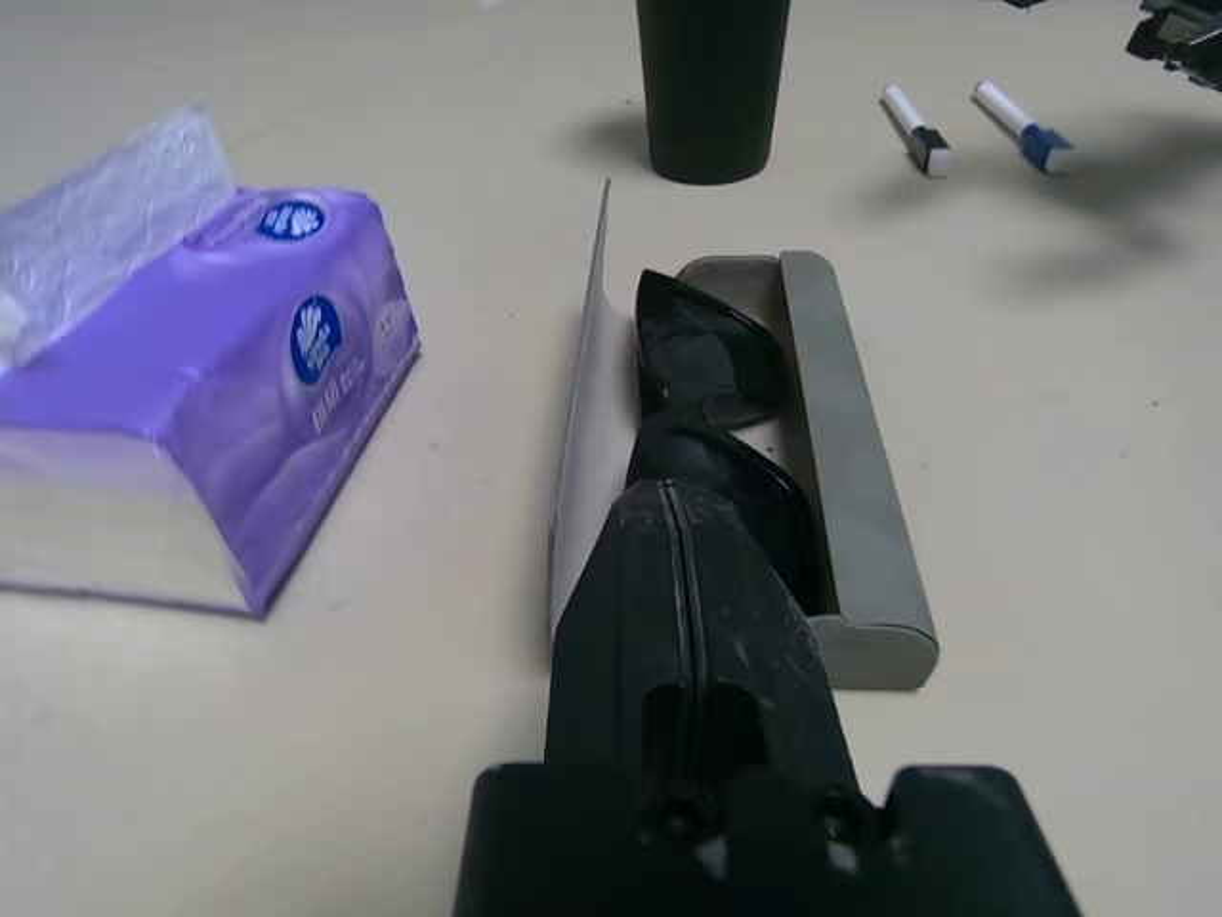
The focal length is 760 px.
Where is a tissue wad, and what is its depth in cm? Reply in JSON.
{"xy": [184, 438], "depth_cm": 16.3}
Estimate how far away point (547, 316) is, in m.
0.29
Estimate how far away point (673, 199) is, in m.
0.36
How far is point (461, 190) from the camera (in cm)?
38.1
